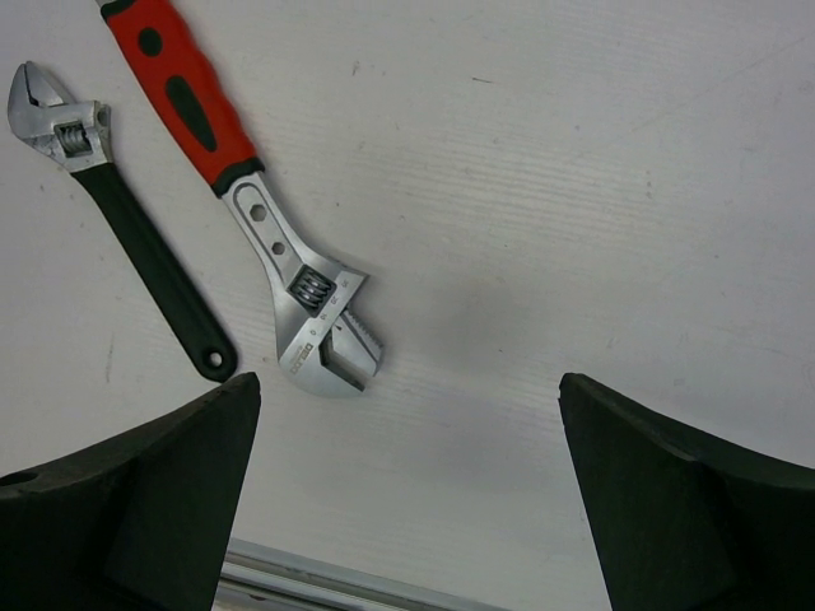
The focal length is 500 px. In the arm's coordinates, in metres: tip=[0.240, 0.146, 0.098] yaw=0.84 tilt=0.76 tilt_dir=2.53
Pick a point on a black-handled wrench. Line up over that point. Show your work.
Black-handled wrench: pixel (69, 130)
Where the gripper would land: (432, 335)
Error right in the picture ≈ -0.185 m
Error up in the picture ≈ 0.106 m
Picture right, in the arm's axes = (cos(yaw), sin(yaw)) = (cos(0.84), sin(0.84)) = (0.667, 0.745)
Picture up, in the arm's axes = (-sin(yaw), cos(yaw)) = (-0.745, 0.667)
Move = error right · picture right + error up · picture up = -0.185 · (0.667, 0.745) + 0.106 · (-0.745, 0.667) = (-0.202, -0.067) m
New position = tip + move = (0.240, 0.146) + (-0.202, -0.067) = (0.038, 0.079) m
Distance to move = √((-0.202)² + (-0.067)²) = 0.213 m
Lined up to begin with (within 0.02 m)? 0.213 ≥ 0.02, so no
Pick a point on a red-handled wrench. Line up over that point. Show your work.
Red-handled wrench: pixel (329, 355)
Where the gripper would land: (432, 335)
Error right in the picture ≈ -0.053 m
Error up in the picture ≈ -0.010 m
Picture right, in the arm's axes = (cos(yaw), sin(yaw)) = (cos(0.84), sin(0.84)) = (0.667, 0.745)
Picture up, in the arm's axes = (-sin(yaw), cos(yaw)) = (-0.745, 0.667)
Move = error right · picture right + error up · picture up = -0.053 · (0.667, 0.745) + (-0.010) · (-0.745, 0.667) = (-0.028, -0.046) m
New position = tip + move = (0.240, 0.146) + (-0.028, -0.046) = (0.212, 0.100) m
Distance to move = √((-0.028)² + (-0.046)²) = 0.054 m
Lined up to begin with (within 0.02 m)? 0.054 ≥ 0.02, so no
